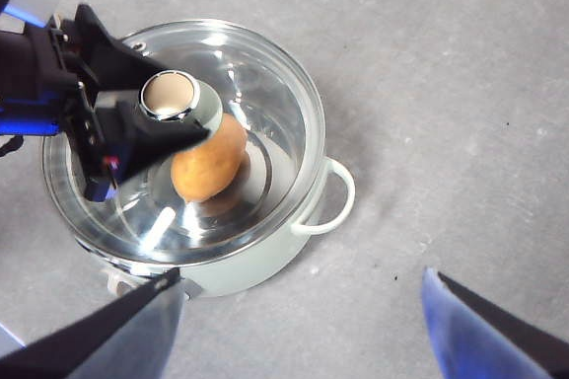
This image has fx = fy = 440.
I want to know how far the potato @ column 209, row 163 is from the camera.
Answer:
Around 41 cm.
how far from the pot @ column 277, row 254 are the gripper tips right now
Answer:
Around 27 cm, I'd say.
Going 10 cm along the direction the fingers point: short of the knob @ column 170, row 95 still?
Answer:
Yes.
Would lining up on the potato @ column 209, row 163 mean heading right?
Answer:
No.
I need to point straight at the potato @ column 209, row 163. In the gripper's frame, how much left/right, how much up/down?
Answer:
You'd move 9 cm to the left and 5 cm down.
